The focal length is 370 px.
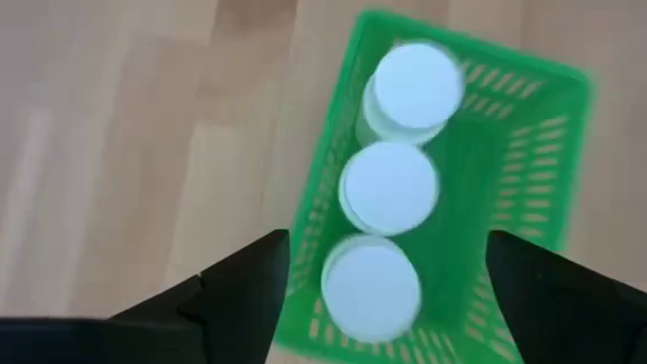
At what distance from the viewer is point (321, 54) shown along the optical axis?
0.745ft

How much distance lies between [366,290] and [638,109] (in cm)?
22.0

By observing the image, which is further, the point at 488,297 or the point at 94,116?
the point at 94,116

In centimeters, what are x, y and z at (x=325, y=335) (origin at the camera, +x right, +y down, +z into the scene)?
(0.1, 6.6, 15.8)

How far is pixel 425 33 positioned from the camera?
0.532ft

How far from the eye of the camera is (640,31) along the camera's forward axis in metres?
0.228

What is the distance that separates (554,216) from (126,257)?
0.738 feet

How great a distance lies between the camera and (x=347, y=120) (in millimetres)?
176

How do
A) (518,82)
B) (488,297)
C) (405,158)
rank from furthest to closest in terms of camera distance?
(488,297) > (518,82) > (405,158)

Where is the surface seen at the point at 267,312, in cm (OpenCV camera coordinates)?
(-1.3, 3.1, 8.9)

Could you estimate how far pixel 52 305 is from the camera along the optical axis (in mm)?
210

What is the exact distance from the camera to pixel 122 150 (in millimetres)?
221

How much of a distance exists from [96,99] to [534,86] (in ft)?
0.799

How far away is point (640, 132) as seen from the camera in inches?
8.64

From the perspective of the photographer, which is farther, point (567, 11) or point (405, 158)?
point (567, 11)

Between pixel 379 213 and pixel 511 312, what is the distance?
0.212ft

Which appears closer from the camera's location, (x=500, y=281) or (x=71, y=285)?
(x=500, y=281)

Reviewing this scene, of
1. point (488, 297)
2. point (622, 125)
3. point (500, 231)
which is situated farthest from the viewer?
point (622, 125)

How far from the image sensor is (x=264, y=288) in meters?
0.087

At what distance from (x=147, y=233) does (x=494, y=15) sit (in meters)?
0.252

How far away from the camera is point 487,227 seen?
0.210 metres

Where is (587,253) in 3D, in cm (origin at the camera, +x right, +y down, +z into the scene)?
(15.9, 4.3, 21.1)

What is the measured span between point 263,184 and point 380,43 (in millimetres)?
102
